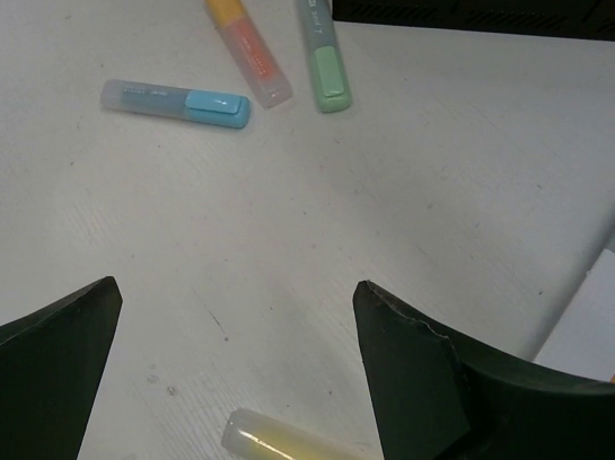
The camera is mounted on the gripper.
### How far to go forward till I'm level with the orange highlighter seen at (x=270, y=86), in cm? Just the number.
21

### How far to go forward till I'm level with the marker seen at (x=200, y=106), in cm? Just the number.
20

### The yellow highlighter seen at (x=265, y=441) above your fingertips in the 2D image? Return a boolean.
false

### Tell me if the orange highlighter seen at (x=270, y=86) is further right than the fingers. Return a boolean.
true

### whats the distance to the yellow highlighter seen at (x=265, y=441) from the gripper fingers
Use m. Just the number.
0.15

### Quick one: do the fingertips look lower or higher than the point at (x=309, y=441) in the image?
higher

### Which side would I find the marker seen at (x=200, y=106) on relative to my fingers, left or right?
left

